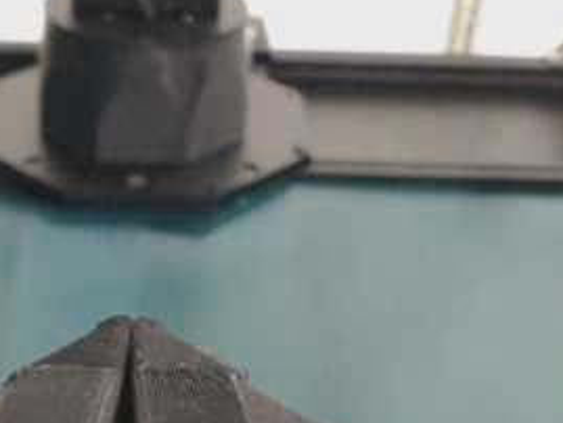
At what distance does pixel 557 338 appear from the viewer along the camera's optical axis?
677 millimetres

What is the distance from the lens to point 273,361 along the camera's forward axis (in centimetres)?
64.6

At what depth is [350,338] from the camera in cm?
66.7

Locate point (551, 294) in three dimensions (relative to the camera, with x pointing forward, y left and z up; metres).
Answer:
(0.714, -0.141, -0.044)

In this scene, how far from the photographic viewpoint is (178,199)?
77.2 cm

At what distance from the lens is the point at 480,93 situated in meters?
0.957

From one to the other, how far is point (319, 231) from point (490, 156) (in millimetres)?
158

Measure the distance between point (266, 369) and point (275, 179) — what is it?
0.193 meters

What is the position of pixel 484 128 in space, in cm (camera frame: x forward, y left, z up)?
(90.5, -13.4, 5.4)

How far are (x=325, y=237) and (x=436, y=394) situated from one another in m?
0.155

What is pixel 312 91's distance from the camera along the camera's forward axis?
949 millimetres

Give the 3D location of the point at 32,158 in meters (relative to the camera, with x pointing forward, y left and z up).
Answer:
(0.791, 0.149, 0.032)

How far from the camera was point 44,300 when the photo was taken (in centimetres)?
68.3

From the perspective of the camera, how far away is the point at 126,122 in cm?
75.4

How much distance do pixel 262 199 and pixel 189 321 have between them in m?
0.141

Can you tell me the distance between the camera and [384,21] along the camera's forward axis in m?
1.539

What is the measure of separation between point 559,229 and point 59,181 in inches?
11.38
